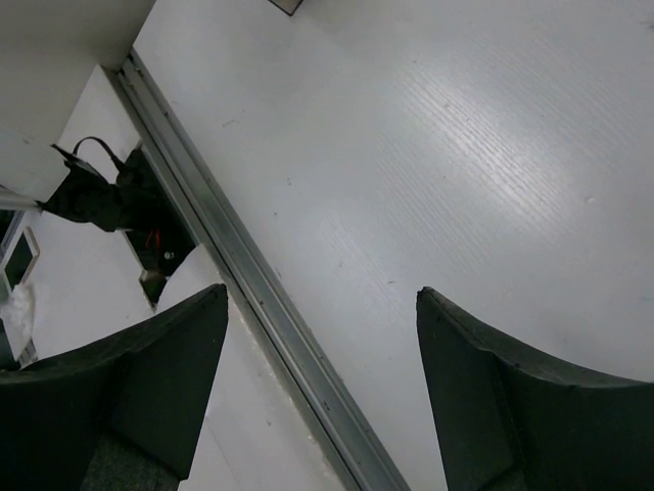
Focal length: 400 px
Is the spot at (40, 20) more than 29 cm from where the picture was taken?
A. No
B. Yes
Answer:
B. Yes
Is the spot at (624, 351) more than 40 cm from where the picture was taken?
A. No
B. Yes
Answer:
A. No
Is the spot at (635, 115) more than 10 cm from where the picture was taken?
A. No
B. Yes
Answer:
B. Yes
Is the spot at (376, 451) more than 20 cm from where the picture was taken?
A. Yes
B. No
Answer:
A. Yes
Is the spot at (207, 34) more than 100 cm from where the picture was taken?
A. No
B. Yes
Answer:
A. No
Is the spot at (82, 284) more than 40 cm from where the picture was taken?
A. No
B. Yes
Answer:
B. Yes
